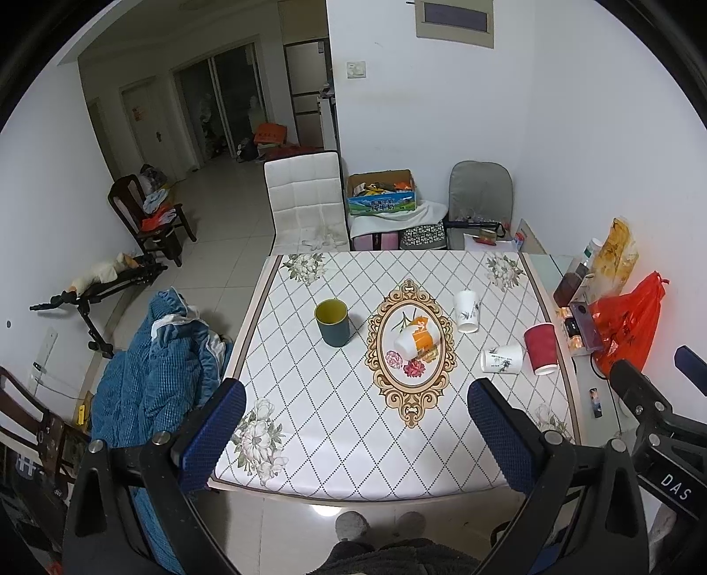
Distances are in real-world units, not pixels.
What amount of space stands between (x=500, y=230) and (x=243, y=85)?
4.17 meters

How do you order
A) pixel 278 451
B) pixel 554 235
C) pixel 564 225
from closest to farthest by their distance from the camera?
pixel 278 451 < pixel 564 225 < pixel 554 235

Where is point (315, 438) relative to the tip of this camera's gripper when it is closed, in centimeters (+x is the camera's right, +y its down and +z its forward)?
(-8.1, 24.5, 36.3)

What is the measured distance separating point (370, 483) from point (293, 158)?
1339 mm

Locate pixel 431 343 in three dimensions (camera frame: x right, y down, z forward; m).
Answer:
(0.166, 0.095, 0.571)

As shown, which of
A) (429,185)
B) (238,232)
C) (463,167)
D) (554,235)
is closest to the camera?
(554,235)

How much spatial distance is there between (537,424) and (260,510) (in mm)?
1172

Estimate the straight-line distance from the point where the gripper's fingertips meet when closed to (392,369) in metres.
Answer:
0.48

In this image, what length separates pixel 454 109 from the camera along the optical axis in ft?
3.38

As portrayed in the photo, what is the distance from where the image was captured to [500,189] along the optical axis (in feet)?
4.15

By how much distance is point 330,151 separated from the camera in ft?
3.93

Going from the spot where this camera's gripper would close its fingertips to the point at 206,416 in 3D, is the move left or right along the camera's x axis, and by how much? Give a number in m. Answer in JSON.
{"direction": "left", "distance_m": 0.053}

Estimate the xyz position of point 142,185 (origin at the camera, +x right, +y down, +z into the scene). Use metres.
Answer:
(-2.716, -1.465, 2.423)

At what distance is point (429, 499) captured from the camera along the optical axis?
1.348 ft

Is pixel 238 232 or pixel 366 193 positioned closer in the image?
pixel 366 193

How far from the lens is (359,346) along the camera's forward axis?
2.074 feet

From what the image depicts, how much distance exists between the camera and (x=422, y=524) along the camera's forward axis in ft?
2.68

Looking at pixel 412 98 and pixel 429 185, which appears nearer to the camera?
pixel 412 98

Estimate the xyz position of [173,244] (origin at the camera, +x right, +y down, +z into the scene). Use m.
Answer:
(-1.651, -0.508, 2.020)

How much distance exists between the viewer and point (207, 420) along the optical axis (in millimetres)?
77

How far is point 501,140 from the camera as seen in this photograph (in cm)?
109.9

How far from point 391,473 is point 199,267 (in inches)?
86.24

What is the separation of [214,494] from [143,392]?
23.38 inches

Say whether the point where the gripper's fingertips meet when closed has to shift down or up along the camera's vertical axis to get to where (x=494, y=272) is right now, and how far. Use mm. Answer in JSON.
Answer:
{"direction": "up", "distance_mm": 123}

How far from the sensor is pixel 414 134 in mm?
1173

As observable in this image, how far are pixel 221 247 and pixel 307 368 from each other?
6.561 feet

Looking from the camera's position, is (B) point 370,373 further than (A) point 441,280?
No
